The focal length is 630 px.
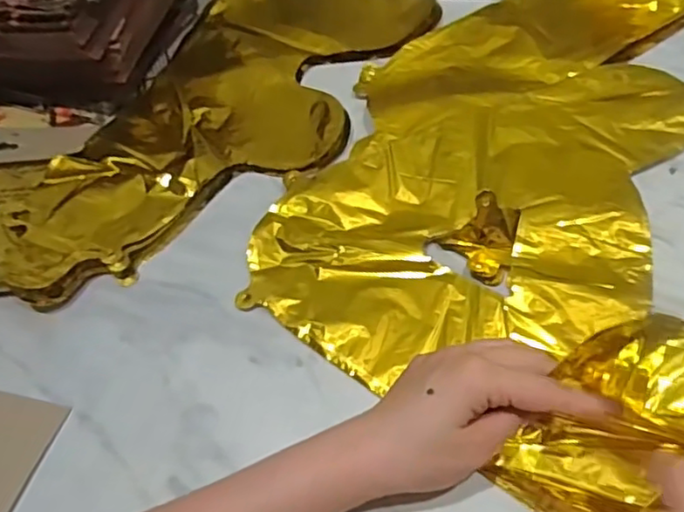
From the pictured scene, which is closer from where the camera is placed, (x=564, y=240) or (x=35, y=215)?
(x=564, y=240)

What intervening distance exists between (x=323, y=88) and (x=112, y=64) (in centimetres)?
17.2

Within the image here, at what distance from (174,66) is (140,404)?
35.9 centimetres

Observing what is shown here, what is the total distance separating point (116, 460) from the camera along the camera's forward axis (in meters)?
0.42

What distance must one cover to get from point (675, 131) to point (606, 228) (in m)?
0.12

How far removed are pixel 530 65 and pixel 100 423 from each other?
1.427 ft

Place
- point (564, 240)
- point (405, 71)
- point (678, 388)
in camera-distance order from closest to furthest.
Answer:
1. point (678, 388)
2. point (564, 240)
3. point (405, 71)

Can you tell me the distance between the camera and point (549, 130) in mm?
496

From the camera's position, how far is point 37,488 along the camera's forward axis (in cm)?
42.0

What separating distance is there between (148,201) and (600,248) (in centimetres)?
35.3

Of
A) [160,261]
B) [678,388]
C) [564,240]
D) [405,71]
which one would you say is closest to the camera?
[678,388]

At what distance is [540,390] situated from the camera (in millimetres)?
330

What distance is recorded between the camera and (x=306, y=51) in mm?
625

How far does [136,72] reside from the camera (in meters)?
0.61

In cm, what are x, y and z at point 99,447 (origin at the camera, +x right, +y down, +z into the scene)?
(-14.9, 12.1, 42.6)

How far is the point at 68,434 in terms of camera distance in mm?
441

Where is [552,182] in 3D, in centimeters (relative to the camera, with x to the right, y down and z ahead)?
(16.2, -5.6, 46.6)

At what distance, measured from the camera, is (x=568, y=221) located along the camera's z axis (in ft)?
1.46

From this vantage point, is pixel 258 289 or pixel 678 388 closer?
pixel 678 388

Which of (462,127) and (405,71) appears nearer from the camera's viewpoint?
(462,127)

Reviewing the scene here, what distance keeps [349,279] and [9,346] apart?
24.7cm

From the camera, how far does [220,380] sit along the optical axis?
44.1cm

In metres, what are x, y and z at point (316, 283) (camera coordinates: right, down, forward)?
(-0.016, 0.020, 0.461)
